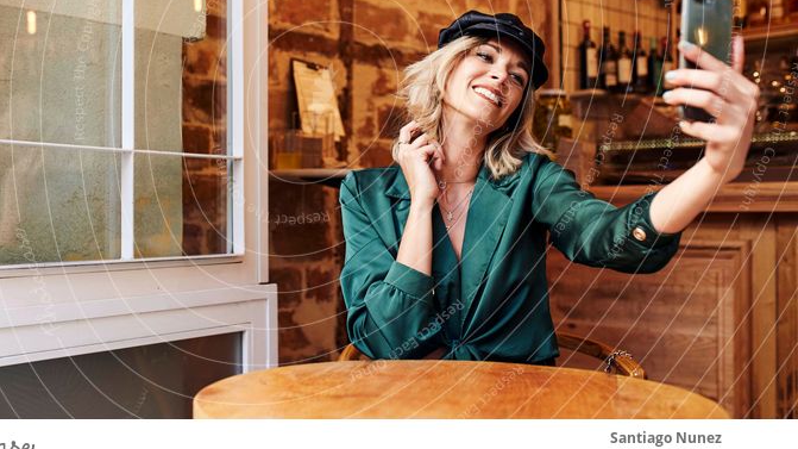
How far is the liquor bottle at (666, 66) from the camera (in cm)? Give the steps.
Edge pixels: (663, 37), (661, 94)
Actual size ~ 19.7 cm
Size in pixels = sqrt((663 - 661)**2 + (94 - 37)**2) = 57 px
Focal length ~ 970 px
Distance = focal length * actual size / size in pixels = 970 * 19.7 / 57 = 335.2 cm
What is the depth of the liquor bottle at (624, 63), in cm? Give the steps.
Edge pixels: (625, 32), (623, 88)
Actual size ~ 19.3 cm
Size in pixels = sqrt((625 - 623)**2 + (88 - 32)**2) = 56 px
Distance = focal length * actual size / size in pixels = 970 * 19.3 / 56 = 334.3 cm
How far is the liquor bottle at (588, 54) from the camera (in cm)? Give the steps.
Edge pixels: (587, 20), (589, 89)
Actual size ~ 24.3 cm
Size in pixels = sqrt((589 - 587)**2 + (89 - 20)**2) = 69 px
Distance = focal length * actual size / size in pixels = 970 * 24.3 / 69 = 341.6 cm
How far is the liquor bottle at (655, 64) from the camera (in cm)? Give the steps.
Edge pixels: (655, 39), (655, 95)
Actual size ~ 19.0 cm
Size in pixels = 95 - 39 = 56 px
Distance = focal length * actual size / size in pixels = 970 * 19.0 / 56 = 329.1 cm
